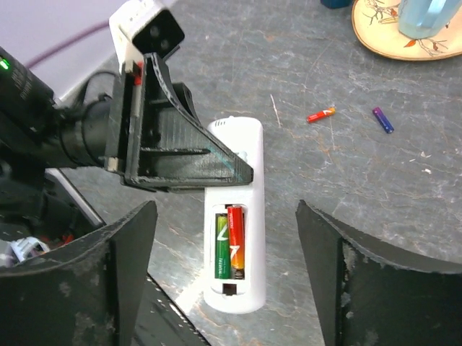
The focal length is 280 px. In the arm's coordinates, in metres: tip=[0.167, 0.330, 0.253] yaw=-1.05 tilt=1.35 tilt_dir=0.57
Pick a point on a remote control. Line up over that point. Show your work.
Remote control: at (255, 216)
Spot straight below the gripper: (240, 231)
Error right in the picture: about 0.010 m
Error up in the picture: about 0.012 m
Picture right, in the arm's axes = (cos(yaw), sin(yaw)) = (cos(-1.05), sin(-1.05)) = (0.498, -0.867)
Picture up, in the arm's axes = (-sin(yaw), cos(yaw)) = (0.867, 0.498)
Move = error right * picture right + error up * picture up = 0.010 * (0.498, -0.867) + 0.012 * (0.867, 0.498) = (0.015, -0.003) m
Goal = tip + move = (0.167, 0.330) + (0.015, -0.003) = (0.182, 0.327) m
Length of the move = sqrt(0.015^2 + (-0.003)^2) = 0.015 m
Lined up to begin with (within 0.02 m)? 0.015 < 0.02, so yes
